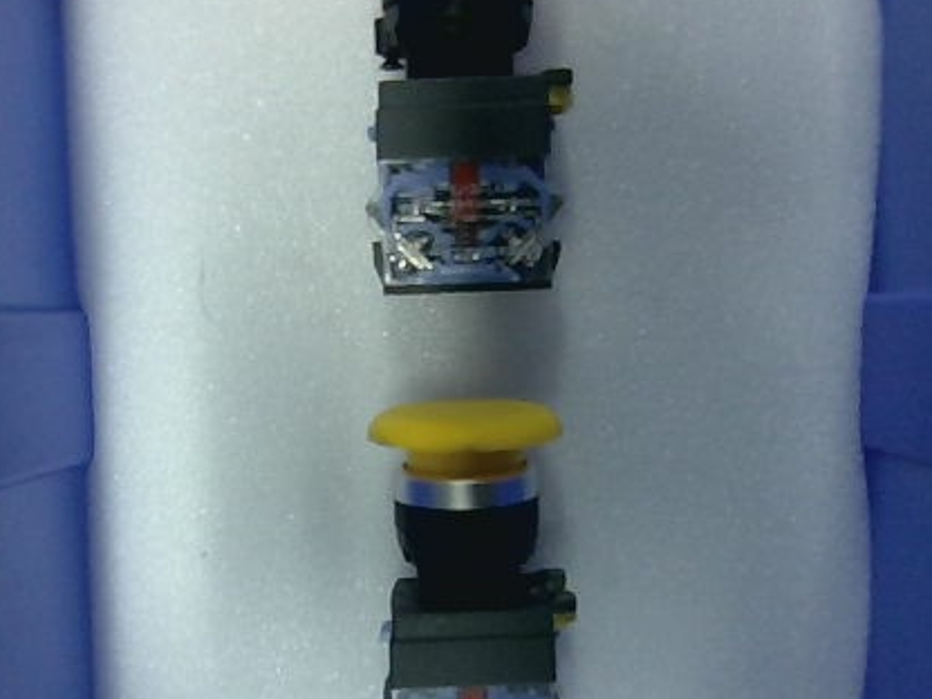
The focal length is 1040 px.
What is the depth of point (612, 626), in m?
0.232
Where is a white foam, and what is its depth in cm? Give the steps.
Position in the image: (693, 339)
Edges: (97, 371), (856, 371)
Size in the image = 856 − 97 = 759 px
True size ≈ 16.5 cm
Depth = focal length × true size / size in the image = 1040 × 16.5 / 759 = 22.6 cm
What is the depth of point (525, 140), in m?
0.192
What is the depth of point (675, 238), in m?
0.222
